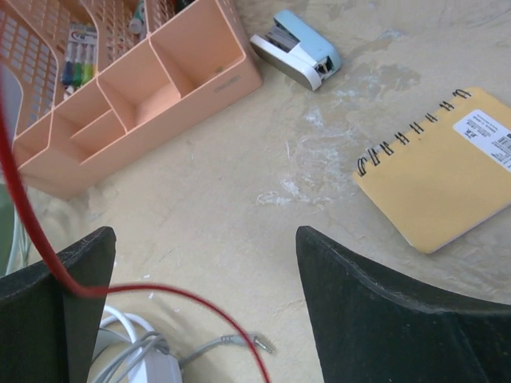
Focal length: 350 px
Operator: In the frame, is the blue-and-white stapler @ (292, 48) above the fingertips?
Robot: yes
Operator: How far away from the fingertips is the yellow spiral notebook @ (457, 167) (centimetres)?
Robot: 19.5
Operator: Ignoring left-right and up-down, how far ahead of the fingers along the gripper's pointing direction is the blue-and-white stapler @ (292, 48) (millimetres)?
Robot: 252
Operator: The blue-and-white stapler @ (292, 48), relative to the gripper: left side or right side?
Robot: right
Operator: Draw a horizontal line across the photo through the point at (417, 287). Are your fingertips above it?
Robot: yes
